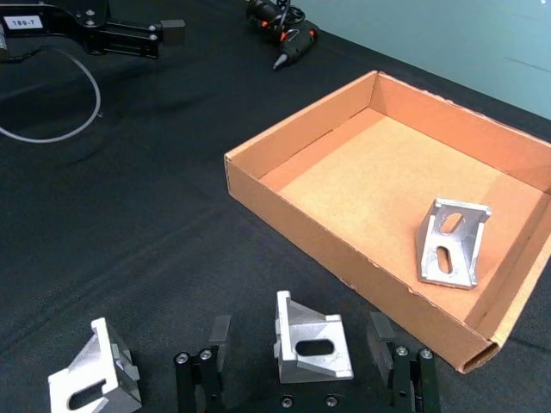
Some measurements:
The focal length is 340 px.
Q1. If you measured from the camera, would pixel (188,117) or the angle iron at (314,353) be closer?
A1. angle iron at (314,353)

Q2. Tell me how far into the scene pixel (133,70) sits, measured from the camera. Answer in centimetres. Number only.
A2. 41

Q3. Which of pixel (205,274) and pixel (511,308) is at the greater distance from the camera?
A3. pixel (205,274)

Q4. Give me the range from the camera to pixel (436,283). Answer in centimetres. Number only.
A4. 22

